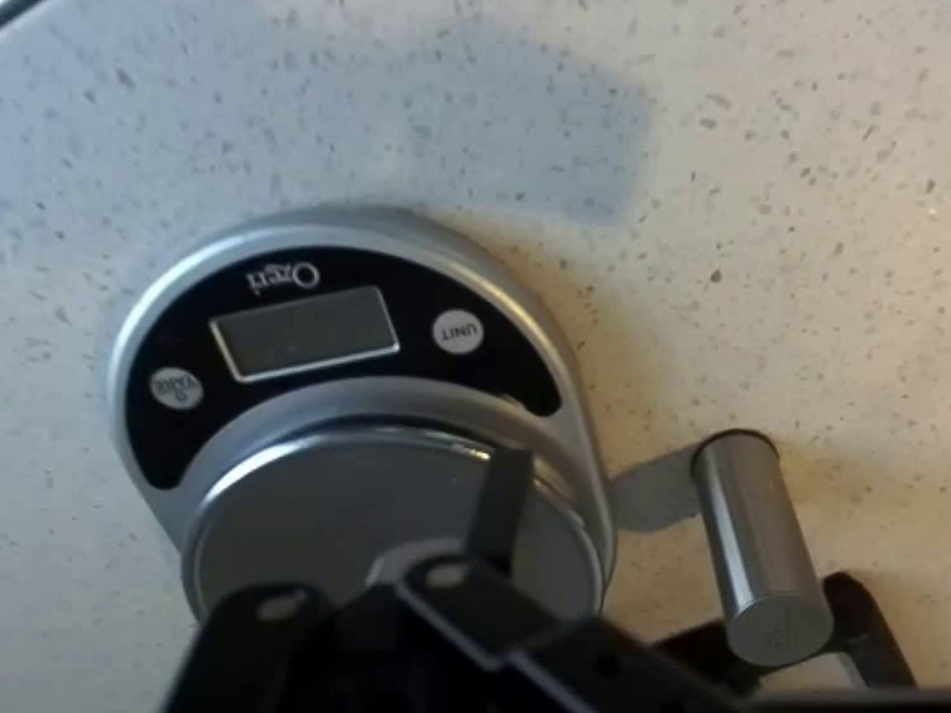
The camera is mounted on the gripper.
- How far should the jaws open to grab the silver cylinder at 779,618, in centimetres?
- around 3.1 cm
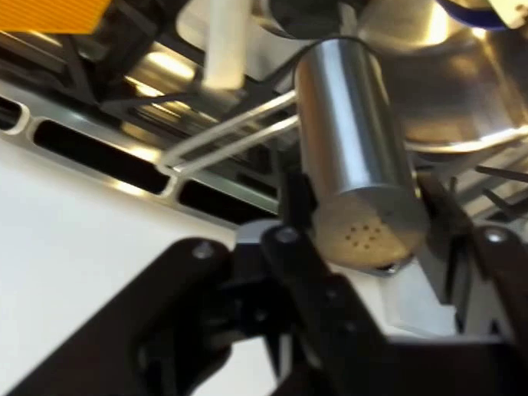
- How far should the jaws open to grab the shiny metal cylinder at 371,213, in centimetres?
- around 2.8 cm
